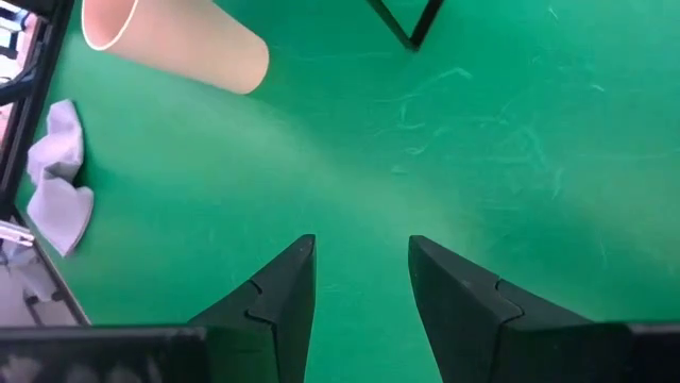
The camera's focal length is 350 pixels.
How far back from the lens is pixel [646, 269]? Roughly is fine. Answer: Maybe 7 inches.
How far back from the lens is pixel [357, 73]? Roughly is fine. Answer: Maybe 11 inches.
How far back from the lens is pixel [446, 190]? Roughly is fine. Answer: Maybe 9 inches.
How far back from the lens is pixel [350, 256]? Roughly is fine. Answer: Maybe 11 inches.
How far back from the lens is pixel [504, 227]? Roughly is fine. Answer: Maybe 9 inches.
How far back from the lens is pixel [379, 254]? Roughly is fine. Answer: Maybe 10 inches.
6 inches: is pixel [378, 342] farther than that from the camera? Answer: yes
